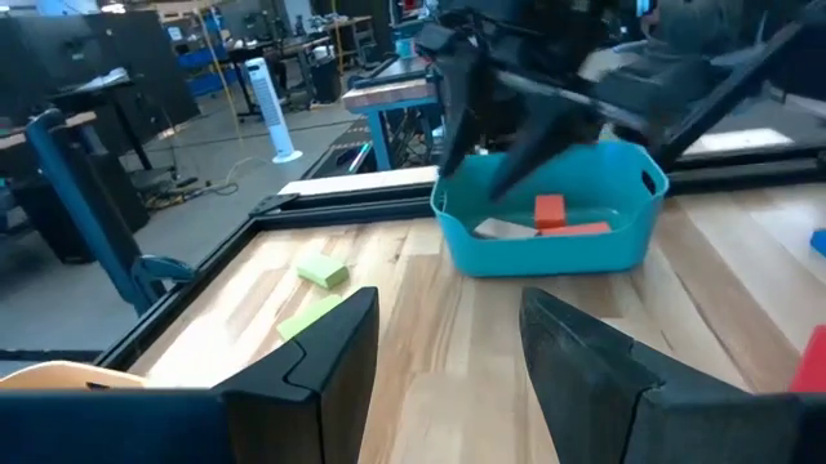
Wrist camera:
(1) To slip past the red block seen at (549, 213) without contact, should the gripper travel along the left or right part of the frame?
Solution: Left.
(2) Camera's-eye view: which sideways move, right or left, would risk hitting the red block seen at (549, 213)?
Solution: Right.
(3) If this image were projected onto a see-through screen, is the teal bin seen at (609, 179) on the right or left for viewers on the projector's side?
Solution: Right.
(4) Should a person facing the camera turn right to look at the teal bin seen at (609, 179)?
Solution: No.
